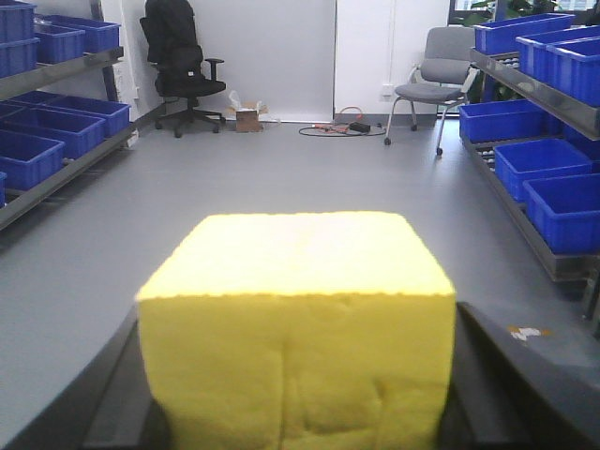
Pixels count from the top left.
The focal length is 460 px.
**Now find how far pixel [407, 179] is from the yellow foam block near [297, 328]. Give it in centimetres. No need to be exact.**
The distance is about 294 centimetres.

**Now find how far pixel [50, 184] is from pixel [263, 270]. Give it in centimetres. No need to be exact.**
The distance is about 269 centimetres.

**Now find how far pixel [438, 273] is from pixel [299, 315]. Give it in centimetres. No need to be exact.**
The distance is about 3 centimetres.

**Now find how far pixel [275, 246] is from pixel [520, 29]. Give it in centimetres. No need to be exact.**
The distance is about 306 centimetres.

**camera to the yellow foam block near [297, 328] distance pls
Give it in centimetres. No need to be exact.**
8 centimetres.

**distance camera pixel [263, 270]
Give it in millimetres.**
82 millimetres from the camera.

